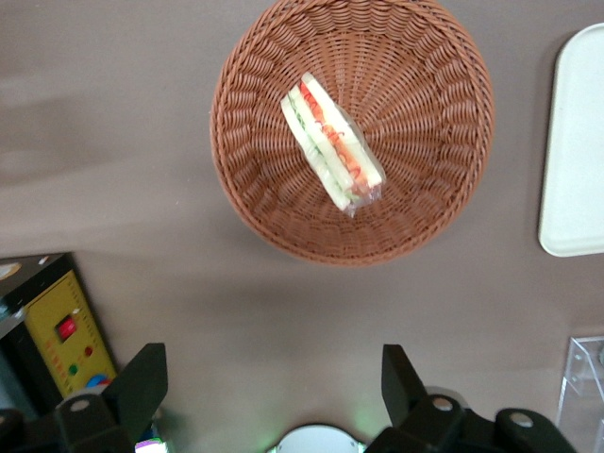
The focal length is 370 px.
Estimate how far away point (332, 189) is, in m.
0.336
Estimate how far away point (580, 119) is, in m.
0.413
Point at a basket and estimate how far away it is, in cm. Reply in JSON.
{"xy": [255, 142], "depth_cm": 43.1}
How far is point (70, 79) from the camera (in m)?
0.424
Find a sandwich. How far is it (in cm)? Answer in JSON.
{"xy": [330, 142], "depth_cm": 34.7}
